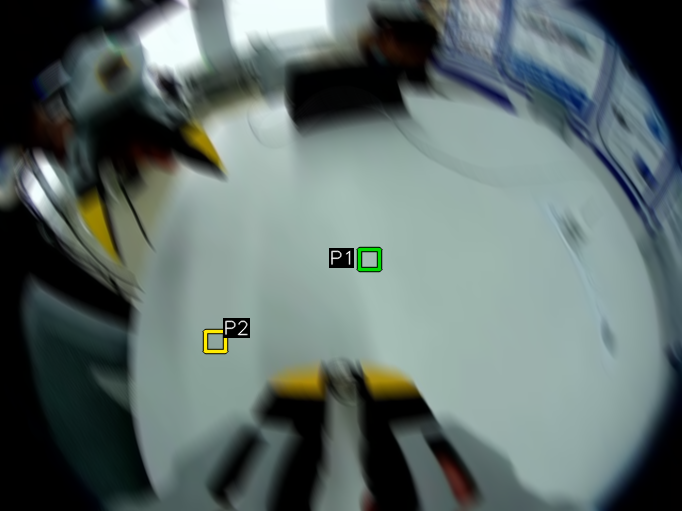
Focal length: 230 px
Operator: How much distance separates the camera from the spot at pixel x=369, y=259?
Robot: 7.7 inches
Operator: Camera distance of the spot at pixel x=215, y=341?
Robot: 6.3 inches
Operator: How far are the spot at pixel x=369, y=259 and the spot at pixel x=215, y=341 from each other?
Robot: 6.0 inches
